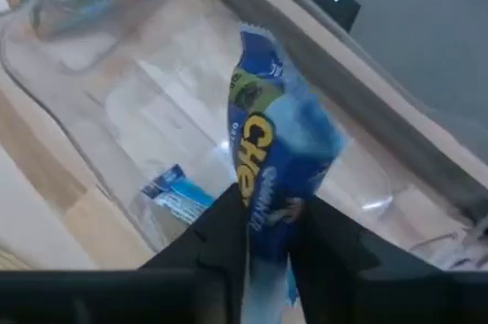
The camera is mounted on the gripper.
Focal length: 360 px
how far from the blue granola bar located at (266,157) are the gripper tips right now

32 mm

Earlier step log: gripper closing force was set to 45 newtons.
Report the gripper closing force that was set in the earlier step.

The gripper closing force was set to 45 newtons.

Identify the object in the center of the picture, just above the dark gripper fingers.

It is a blue wrapped snack bar with yellow lettering.

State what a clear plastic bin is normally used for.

It is normally used for storing and organizing items while keeping them visible.

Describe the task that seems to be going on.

The gripper seems to be picking up or placing a packaged item at a clear plastic container.

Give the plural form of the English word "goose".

The plural of "goose" is "geese".

